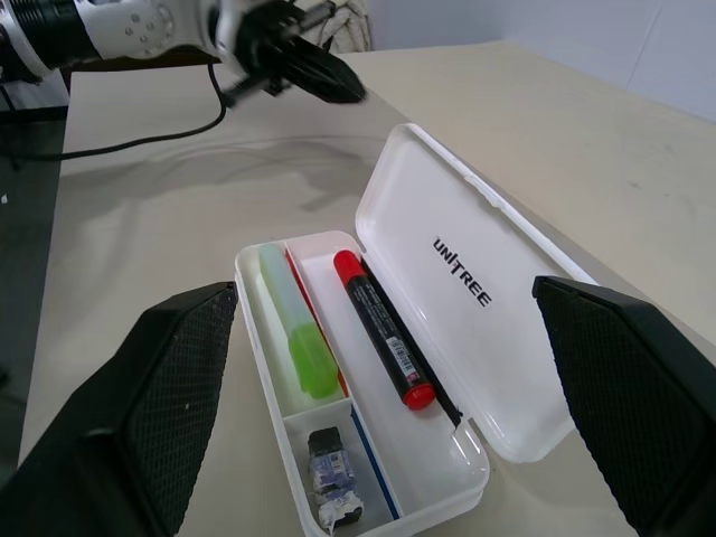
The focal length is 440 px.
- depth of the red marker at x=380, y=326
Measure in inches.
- Its depth is about 10.4 inches.
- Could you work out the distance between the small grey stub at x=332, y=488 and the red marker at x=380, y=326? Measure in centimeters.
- Estimated: 9.9 centimeters.
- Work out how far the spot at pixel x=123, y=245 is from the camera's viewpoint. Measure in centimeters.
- The spot at pixel x=123, y=245 sits about 32.7 centimeters away.
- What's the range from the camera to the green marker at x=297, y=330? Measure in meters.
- About 0.252 meters.
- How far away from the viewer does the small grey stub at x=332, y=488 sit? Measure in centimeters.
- About 19.1 centimeters.
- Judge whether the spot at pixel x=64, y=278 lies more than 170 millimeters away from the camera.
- Yes.
